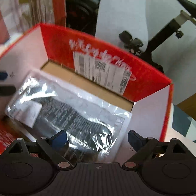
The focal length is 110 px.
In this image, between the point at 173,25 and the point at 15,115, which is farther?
the point at 173,25

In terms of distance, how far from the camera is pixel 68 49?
223 millimetres

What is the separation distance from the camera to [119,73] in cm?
21.4

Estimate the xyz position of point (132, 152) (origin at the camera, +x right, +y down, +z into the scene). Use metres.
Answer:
(0.054, 0.084, 0.155)

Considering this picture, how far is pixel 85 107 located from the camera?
0.216 metres

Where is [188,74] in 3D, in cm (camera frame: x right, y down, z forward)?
(58.6, -16.7, 54.5)

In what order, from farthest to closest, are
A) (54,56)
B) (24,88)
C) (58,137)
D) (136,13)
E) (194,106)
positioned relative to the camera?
1. (136,13)
2. (194,106)
3. (54,56)
4. (24,88)
5. (58,137)

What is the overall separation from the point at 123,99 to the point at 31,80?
225 mm

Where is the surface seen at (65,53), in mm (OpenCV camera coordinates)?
(-75, -103, 238)

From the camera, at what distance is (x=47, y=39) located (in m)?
0.223

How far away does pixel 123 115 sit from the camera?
0.216 meters

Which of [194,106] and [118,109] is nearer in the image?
[118,109]

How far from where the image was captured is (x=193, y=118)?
0.420 metres

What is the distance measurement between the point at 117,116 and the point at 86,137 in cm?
7.2

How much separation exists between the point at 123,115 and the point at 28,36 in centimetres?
26.5

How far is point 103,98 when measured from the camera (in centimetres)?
26.5

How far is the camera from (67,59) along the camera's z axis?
0.252m

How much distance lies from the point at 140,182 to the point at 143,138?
69mm

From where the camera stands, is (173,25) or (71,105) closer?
(71,105)

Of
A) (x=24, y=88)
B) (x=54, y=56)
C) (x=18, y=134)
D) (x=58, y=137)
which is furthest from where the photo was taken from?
(x=54, y=56)

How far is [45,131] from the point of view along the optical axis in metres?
0.181

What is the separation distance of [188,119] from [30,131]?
1.532 ft
